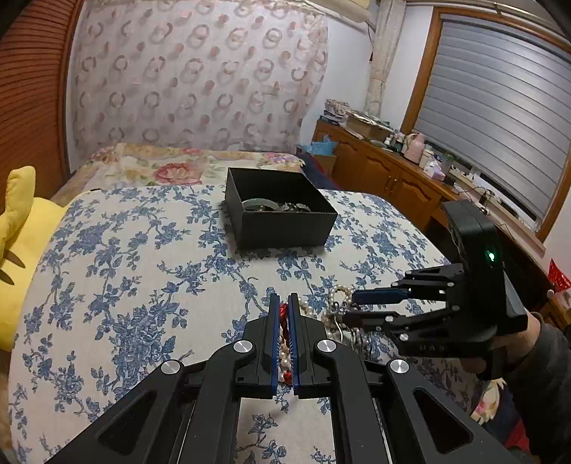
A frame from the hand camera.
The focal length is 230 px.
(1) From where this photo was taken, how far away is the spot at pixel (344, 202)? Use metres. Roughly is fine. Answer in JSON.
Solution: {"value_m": 0.48}
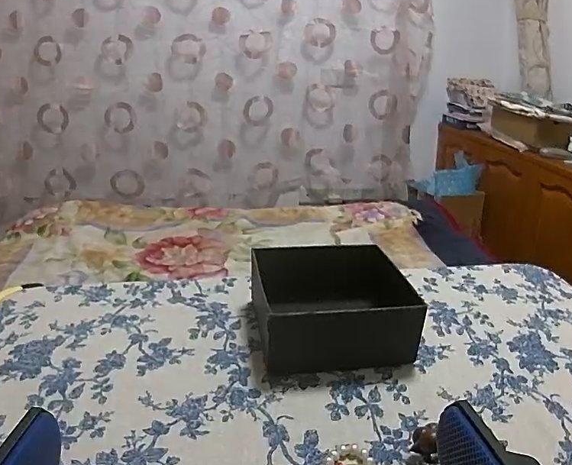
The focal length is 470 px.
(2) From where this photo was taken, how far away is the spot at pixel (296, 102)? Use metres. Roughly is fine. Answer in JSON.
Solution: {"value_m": 2.21}
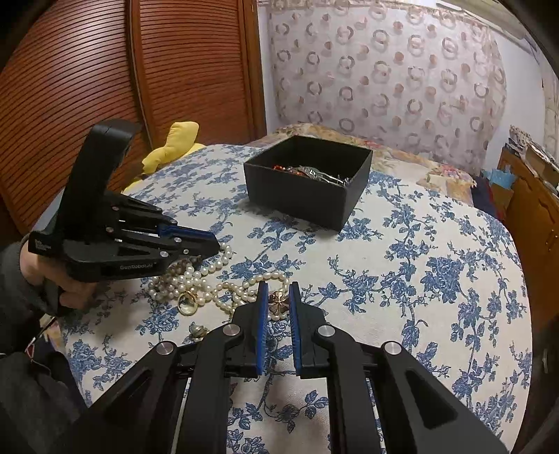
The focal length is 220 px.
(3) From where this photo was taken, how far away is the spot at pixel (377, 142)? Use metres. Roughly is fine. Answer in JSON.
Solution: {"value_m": 1.77}
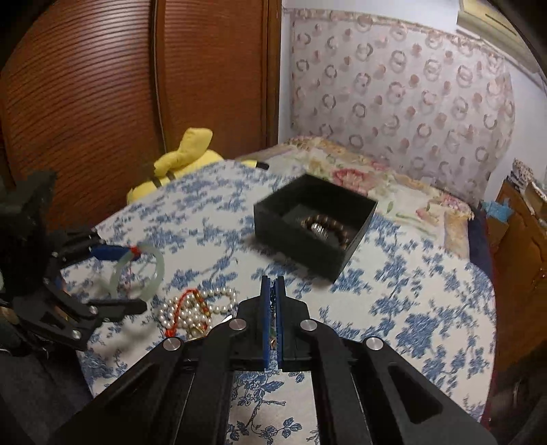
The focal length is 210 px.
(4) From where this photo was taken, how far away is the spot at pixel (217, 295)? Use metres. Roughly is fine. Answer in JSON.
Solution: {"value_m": 0.23}
